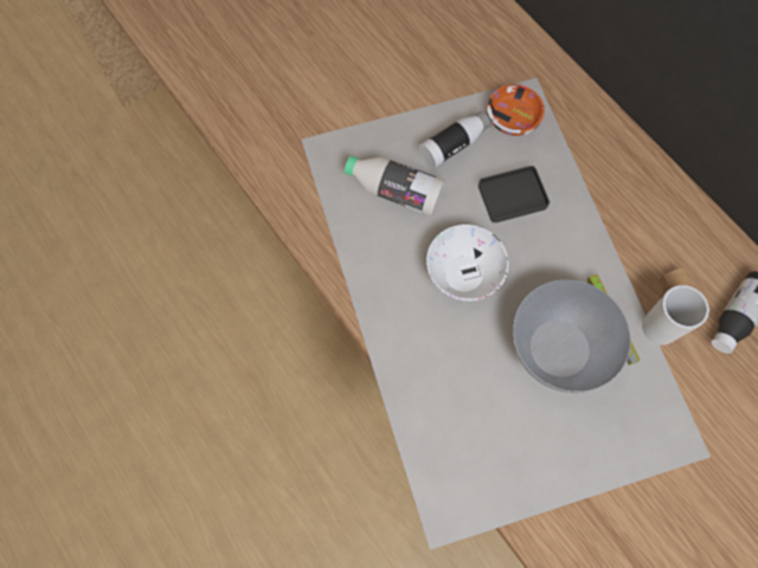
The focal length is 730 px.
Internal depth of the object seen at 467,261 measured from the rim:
49 mm
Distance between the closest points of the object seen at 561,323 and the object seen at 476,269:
42 mm
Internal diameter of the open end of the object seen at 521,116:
84 mm
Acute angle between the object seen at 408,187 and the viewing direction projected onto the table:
68 degrees
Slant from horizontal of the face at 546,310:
51 degrees
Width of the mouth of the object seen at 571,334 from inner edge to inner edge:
159 mm
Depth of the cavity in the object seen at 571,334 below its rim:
71 mm
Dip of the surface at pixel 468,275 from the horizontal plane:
0 degrees
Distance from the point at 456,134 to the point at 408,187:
129 mm
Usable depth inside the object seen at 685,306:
96 mm
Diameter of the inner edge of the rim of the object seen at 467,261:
115 mm
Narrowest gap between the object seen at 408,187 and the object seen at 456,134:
27 mm
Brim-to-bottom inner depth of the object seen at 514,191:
13 mm
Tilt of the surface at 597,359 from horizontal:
49 degrees
